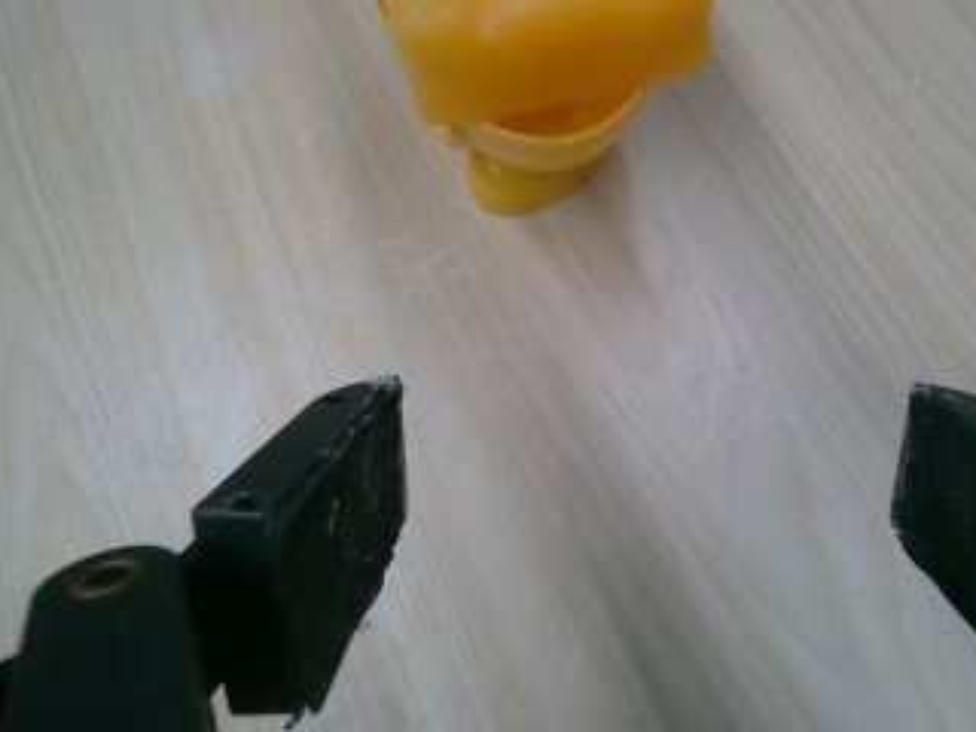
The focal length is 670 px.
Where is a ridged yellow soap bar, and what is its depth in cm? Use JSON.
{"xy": [507, 56], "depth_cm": 13.9}
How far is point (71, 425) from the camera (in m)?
0.19
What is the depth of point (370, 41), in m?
0.24
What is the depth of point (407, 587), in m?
0.17
